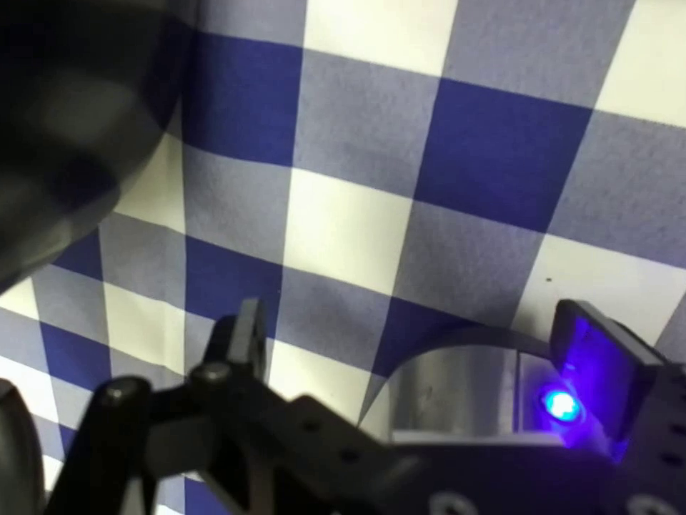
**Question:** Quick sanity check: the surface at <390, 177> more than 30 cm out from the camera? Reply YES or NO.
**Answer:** NO

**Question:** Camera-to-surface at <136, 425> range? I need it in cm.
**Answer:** Estimated at 9.5 cm.

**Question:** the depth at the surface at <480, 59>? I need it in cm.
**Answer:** Estimated at 14.8 cm.

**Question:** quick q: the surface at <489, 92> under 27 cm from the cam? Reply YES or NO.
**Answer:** YES

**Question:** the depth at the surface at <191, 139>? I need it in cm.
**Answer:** The surface at <191, 139> sits about 18.5 cm away.

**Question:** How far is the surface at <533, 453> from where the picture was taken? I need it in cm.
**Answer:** Maybe 9.6 cm.

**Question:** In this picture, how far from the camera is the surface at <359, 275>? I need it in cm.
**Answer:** Looks like 19.4 cm.

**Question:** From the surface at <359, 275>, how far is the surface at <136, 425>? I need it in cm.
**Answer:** Around 11.1 cm, point to point.

